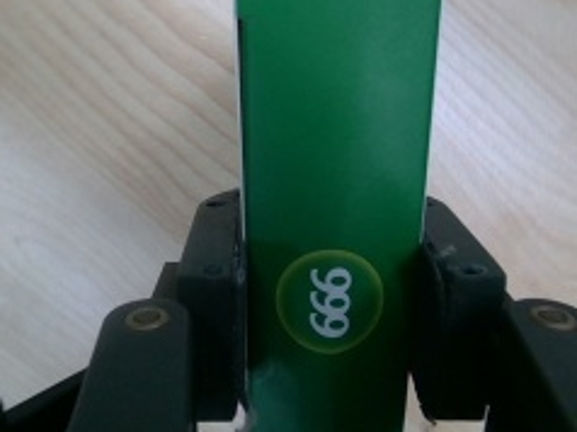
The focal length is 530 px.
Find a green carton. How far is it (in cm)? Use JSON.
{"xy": [335, 25], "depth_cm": 7.6}
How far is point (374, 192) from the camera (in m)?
0.083
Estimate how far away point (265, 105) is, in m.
0.080
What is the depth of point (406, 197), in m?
0.084
